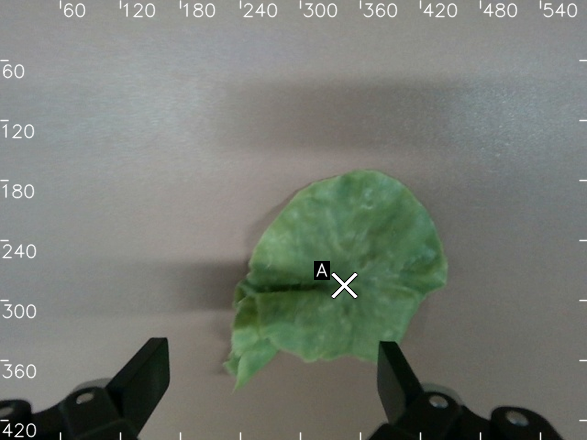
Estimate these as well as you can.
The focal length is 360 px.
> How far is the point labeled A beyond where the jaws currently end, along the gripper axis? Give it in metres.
0.044m more.
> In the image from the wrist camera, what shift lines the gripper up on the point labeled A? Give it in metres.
0.038m to the right and 0.023m up should do it.
